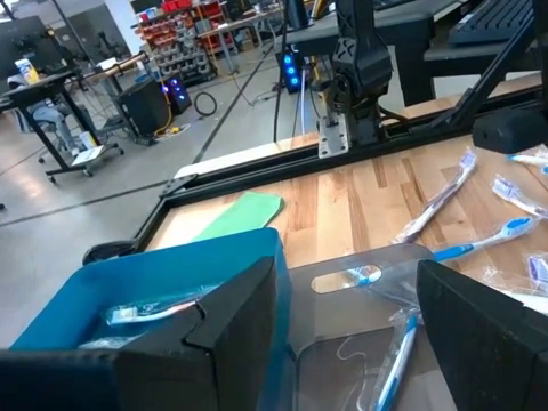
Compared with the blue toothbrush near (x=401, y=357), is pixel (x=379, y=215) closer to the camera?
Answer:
No.
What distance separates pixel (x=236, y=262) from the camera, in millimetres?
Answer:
413 millimetres.
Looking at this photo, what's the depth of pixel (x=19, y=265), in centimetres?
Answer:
280.0 centimetres.
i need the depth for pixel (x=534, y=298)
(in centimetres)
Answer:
25.5 centimetres.
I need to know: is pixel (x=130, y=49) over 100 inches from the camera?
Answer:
Yes.
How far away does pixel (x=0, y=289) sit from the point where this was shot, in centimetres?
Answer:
259.9 centimetres.
